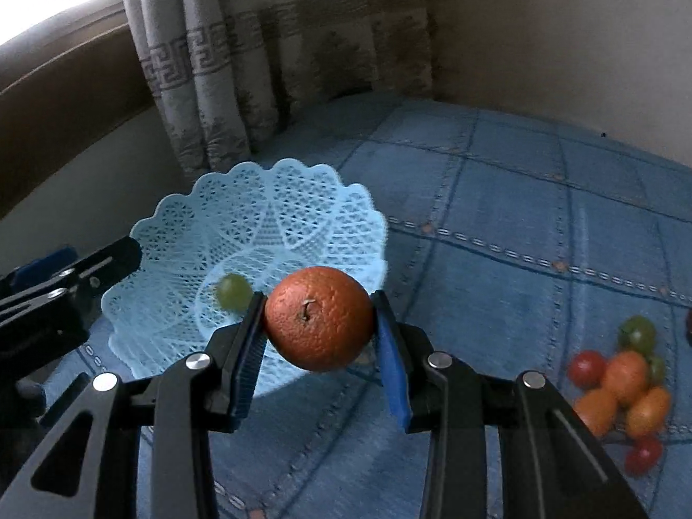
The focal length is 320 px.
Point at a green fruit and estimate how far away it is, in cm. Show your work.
Location: (234, 291)
Opposite edges: (225, 310), (239, 274)
Size in pixels = √((239 − 225)² + (310 − 274)²) = 39 px
Real size ≈ 2.9 cm
Depth = focal length × real size / size in pixels = 320 × 2.9 / 39 = 23.8 cm
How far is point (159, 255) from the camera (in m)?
0.262
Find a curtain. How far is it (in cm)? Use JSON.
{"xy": [228, 57], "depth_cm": 30.0}
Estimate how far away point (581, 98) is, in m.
0.744
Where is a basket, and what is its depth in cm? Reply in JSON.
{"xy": [280, 208], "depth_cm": 29.3}
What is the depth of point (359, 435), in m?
0.158
